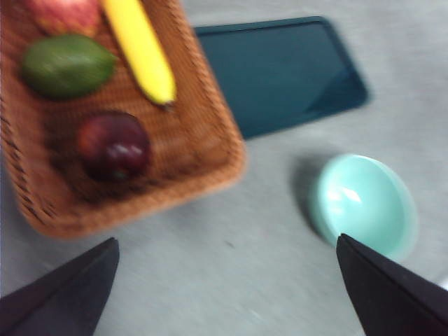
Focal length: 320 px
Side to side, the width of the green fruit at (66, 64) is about 5.7 centimeters.
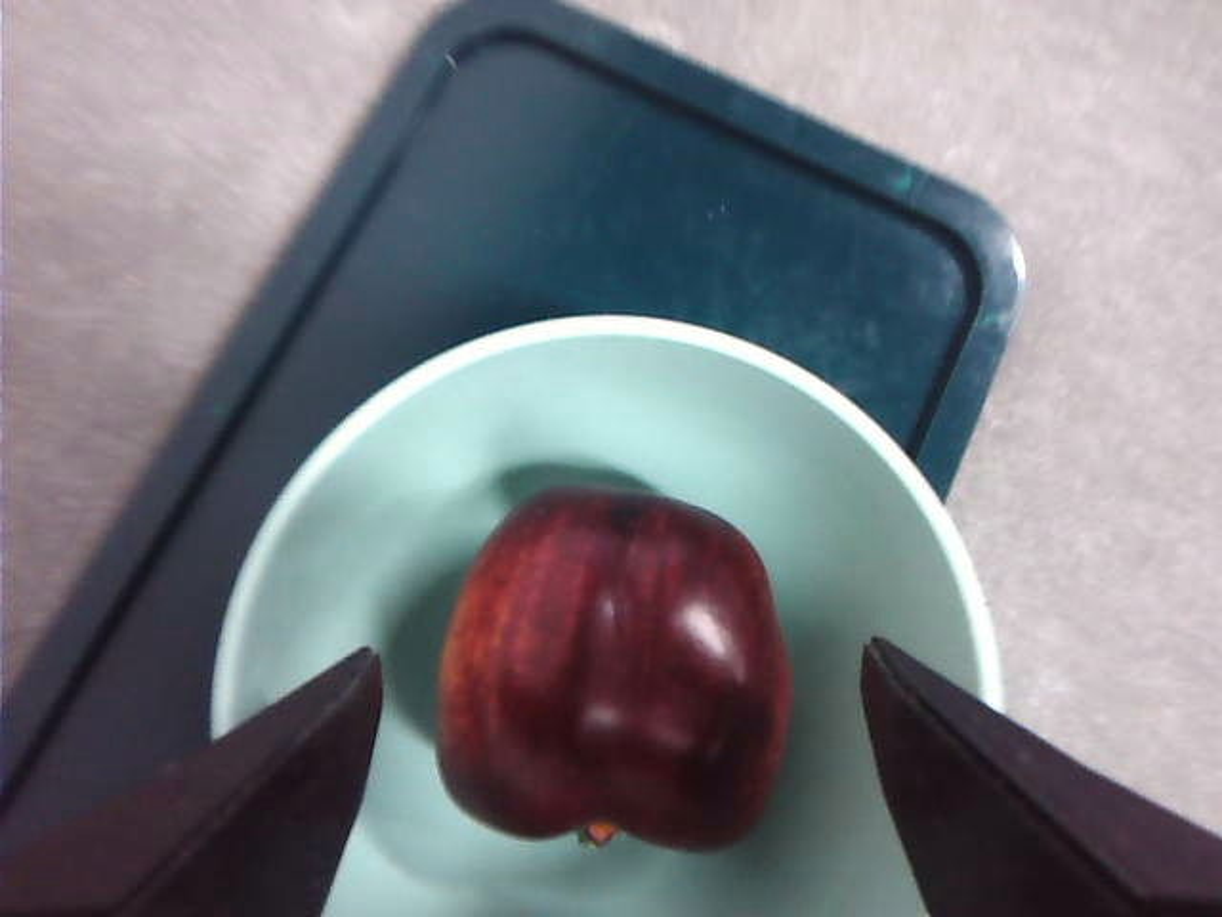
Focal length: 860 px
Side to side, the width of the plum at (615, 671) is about 6.1 centimeters.
